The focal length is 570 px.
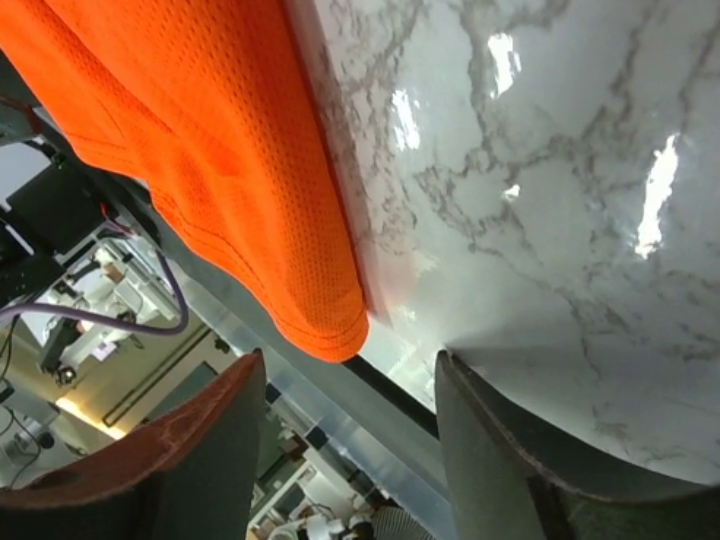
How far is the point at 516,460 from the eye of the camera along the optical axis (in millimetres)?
78

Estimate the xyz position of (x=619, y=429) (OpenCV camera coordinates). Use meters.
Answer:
(0.048, 0.030, 0.105)

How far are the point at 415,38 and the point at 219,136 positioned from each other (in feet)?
0.17

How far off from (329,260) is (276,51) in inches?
2.19

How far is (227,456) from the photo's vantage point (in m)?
0.10

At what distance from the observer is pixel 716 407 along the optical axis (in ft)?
0.25

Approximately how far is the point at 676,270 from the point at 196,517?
72mm

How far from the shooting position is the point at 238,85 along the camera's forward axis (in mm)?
88

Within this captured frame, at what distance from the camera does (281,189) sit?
11.1 centimetres

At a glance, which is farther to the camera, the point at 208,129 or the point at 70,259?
the point at 70,259

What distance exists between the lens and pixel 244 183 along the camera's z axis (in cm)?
13.8

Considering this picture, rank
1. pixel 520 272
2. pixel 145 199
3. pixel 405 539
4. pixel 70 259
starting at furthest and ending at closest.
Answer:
pixel 405 539, pixel 70 259, pixel 145 199, pixel 520 272

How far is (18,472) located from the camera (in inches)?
35.08

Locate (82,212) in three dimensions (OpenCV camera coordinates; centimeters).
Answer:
(-22.5, -4.7, 46.2)

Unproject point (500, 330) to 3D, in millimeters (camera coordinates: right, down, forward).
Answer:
(28, 12, 112)

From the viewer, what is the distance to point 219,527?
9.6cm

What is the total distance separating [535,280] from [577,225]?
0.02m

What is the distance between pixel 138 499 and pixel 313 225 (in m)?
0.07

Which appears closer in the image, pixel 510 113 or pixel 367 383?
pixel 510 113

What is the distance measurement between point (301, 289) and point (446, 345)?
0.127 ft

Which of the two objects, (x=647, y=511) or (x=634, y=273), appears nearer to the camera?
(x=647, y=511)

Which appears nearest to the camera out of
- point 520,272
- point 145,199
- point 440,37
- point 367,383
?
point 440,37

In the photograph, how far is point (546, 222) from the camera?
7.5 cm
